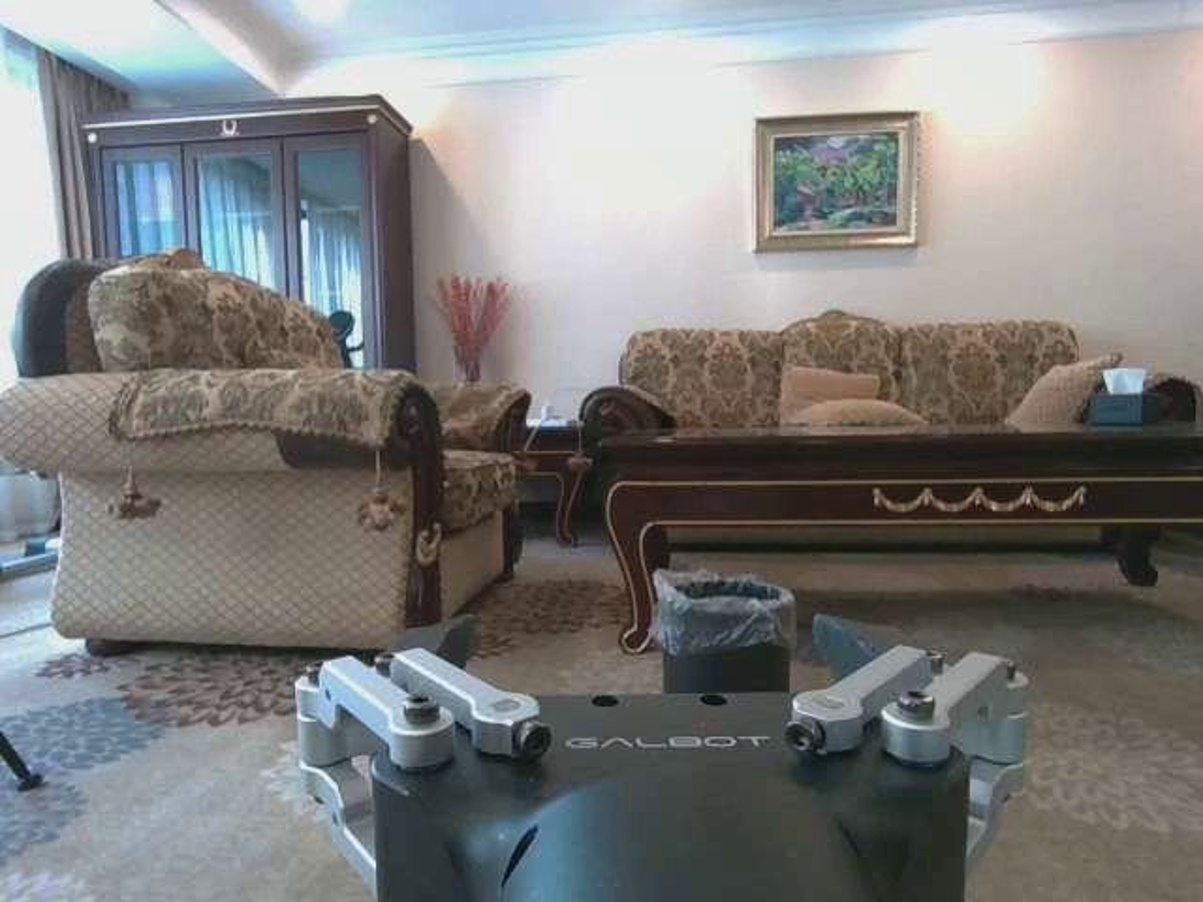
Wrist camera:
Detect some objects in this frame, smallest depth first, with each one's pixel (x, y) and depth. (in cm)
1. black trash can: [717, 634]; 117.9 cm
2. dark wooden coffee table: [1130, 482]; 162.2 cm
3. beige patterned armchair: [222, 482]; 167.4 cm
4. tissue box: [1106, 408]; 196.0 cm
5. beige throw pillow: [179, 258]; 202.2 cm
6. beige throw pillow: [850, 412]; 291.3 cm
7. beige throw pillow: [1059, 397]; 296.6 cm
8. wooden side table: [547, 450]; 311.8 cm
9. floral patterned sofa: [944, 373]; 338.4 cm
10. beige throw pillow: [803, 388]; 339.9 cm
11. dark wooden cabinet: [307, 200]; 364.6 cm
12. gold framed painting: [828, 181]; 371.1 cm
13. grey curtain: [70, 94]; 373.1 cm
14. red dried flower: [472, 311]; 386.8 cm

